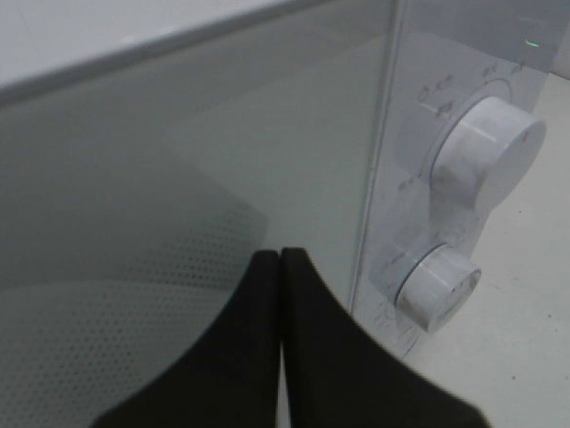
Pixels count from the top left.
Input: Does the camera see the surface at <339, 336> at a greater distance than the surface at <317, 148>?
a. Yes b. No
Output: b
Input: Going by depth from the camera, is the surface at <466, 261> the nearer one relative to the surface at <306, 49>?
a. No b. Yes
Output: a
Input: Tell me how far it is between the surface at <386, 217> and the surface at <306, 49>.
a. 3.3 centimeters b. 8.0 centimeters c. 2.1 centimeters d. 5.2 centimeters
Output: b
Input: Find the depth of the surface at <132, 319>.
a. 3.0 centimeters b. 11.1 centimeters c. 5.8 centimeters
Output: b
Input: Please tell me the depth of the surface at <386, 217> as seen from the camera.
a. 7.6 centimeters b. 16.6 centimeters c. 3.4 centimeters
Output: b
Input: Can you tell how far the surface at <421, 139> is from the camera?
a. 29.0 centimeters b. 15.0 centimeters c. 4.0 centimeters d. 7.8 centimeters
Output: b
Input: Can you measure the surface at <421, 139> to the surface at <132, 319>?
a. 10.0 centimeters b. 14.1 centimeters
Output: a
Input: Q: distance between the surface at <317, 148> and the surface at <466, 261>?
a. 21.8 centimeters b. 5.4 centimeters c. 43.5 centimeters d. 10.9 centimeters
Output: d
